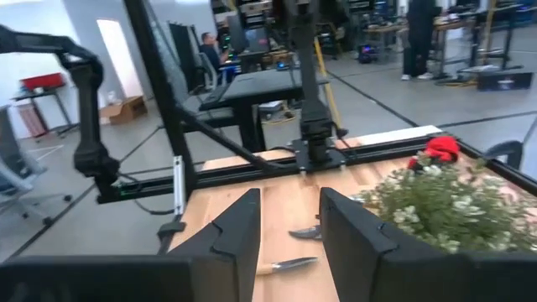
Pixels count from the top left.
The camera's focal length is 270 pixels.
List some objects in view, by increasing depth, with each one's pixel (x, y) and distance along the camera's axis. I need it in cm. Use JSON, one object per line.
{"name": "green leafy plant", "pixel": [450, 209], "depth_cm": 22.3}
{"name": "knife with wooden handle", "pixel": [264, 269], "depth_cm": 45.7}
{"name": "red cloth", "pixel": [445, 148], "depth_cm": 62.4}
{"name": "black table", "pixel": [246, 91], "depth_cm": 119.2}
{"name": "red toolbox", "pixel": [54, 80], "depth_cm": 506.1}
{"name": "black table", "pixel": [61, 130], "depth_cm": 537.0}
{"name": "cardboard box", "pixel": [133, 107], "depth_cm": 558.4}

